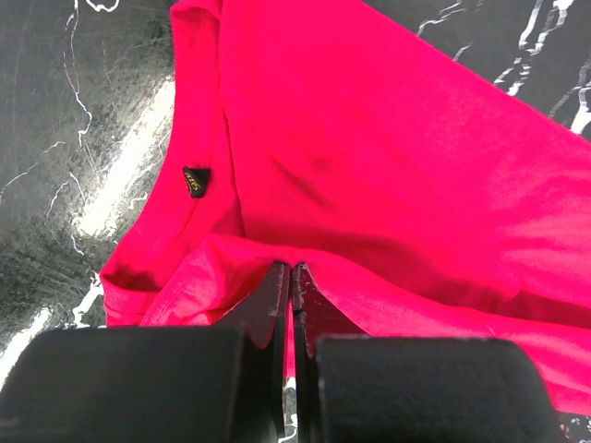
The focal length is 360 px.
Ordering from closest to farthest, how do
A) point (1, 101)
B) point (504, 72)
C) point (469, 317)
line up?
1. point (1, 101)
2. point (504, 72)
3. point (469, 317)

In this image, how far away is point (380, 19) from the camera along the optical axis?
6.98 inches

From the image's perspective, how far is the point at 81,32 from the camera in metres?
0.169

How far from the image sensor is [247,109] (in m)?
0.182

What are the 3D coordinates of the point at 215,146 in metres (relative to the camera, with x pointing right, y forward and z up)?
(-0.042, 0.187, 0.041)

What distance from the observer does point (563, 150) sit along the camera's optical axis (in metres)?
0.213

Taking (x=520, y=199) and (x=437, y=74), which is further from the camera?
(x=520, y=199)

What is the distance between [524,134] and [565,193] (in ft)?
0.165

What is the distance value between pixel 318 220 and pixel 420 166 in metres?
0.067

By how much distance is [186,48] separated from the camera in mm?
172

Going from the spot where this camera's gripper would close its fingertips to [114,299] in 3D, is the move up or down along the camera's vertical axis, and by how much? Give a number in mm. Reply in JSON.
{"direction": "down", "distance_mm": 23}

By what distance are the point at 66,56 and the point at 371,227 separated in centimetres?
17.8

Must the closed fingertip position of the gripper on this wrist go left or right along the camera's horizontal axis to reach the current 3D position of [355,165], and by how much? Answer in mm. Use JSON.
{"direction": "right", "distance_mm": 34}

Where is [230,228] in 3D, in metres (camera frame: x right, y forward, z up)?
(-0.037, 0.199, -0.002)

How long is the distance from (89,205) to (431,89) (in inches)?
7.77

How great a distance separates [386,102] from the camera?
7.60 inches

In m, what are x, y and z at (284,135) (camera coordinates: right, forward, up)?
(-0.006, 0.190, 0.047)

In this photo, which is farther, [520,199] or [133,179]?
[520,199]

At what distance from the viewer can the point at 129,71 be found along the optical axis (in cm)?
17.7

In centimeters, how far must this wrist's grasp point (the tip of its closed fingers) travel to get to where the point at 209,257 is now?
6.3

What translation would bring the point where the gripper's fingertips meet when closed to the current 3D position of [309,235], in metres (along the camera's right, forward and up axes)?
(0.009, 0.052, 0.013)

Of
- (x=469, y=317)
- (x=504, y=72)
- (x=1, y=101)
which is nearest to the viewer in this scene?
(x=1, y=101)

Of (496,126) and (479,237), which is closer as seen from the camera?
(496,126)

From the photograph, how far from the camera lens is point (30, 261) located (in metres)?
0.204

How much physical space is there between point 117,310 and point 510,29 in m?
0.266

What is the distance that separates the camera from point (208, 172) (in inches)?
7.47
